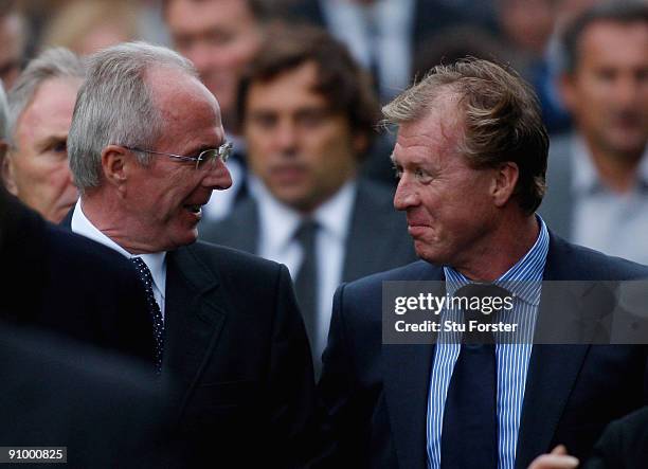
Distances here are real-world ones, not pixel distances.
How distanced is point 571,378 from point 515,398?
15 centimetres

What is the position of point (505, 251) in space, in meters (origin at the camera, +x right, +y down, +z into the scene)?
(0.46, 0.04, 6.81)

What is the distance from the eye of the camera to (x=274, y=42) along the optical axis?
1093cm

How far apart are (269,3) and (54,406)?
10242 mm

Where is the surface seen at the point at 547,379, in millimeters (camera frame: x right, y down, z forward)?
(537, 348, 6410)

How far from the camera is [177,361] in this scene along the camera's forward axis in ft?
22.5

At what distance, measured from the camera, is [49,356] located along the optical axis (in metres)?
3.57

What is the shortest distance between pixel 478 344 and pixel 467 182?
0.46 metres

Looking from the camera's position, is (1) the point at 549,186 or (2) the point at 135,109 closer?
(2) the point at 135,109

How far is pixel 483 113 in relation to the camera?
6.82 metres

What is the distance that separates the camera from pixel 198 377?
686cm

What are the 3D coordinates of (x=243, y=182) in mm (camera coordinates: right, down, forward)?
(-396, -254, 13078)

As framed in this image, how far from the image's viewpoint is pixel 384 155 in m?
12.3

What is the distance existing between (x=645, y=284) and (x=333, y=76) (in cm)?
439

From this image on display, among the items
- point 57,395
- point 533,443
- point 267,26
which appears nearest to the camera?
point 57,395

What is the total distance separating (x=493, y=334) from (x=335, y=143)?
4589mm

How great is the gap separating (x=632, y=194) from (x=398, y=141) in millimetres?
4979

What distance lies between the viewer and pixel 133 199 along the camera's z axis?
7129mm

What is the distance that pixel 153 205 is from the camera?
23.3ft

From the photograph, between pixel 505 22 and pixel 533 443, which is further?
pixel 505 22

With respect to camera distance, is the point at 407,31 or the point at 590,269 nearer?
the point at 590,269

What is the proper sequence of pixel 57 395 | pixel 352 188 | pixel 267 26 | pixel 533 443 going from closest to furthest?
1. pixel 57 395
2. pixel 533 443
3. pixel 352 188
4. pixel 267 26

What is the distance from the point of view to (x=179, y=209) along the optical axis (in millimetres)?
7082
